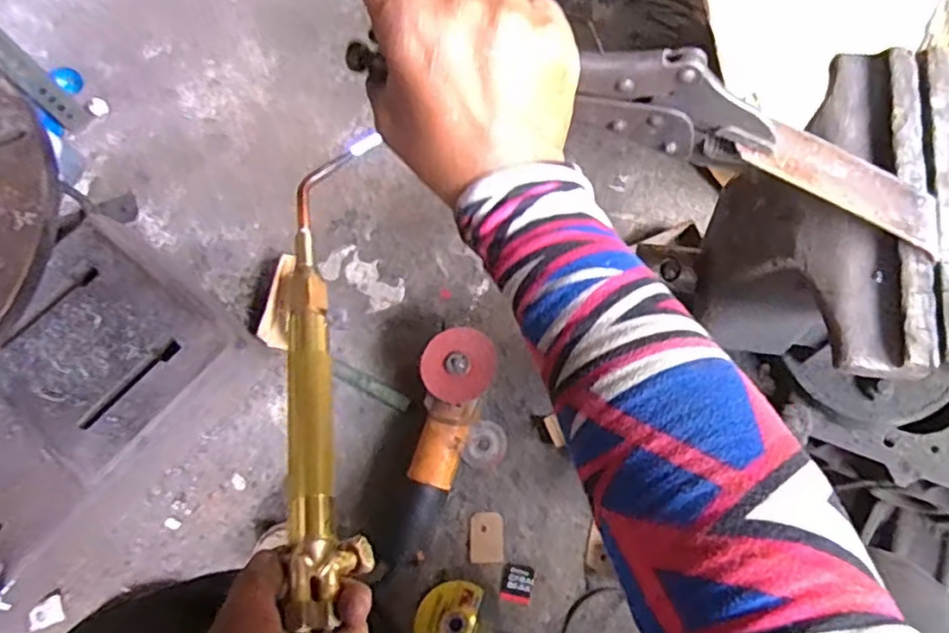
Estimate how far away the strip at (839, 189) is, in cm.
33.8
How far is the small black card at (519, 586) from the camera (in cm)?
80.2
